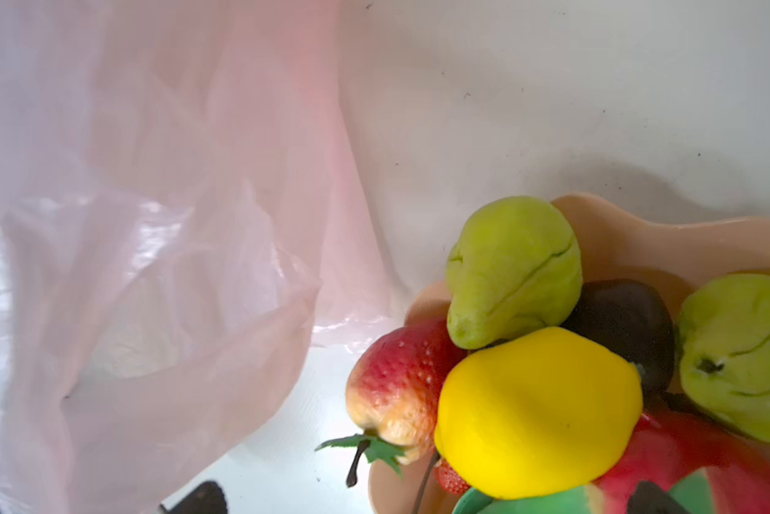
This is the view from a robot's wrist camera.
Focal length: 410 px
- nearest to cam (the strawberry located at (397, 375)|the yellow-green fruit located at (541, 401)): yellow-green fruit
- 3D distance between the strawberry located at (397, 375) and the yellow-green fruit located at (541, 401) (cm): 7
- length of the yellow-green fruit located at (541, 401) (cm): 9
